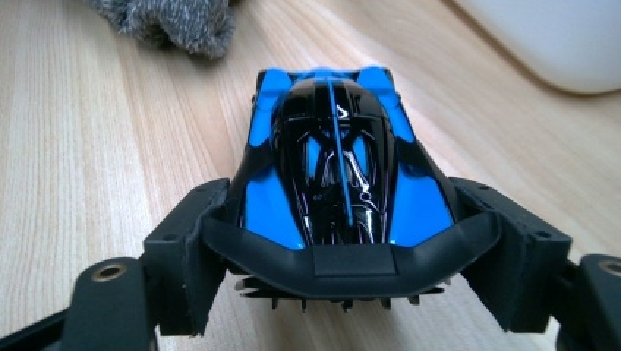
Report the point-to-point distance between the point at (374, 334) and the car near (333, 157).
76 millimetres
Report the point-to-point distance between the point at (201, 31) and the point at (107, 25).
97 millimetres
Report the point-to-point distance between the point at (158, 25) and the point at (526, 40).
232 millimetres
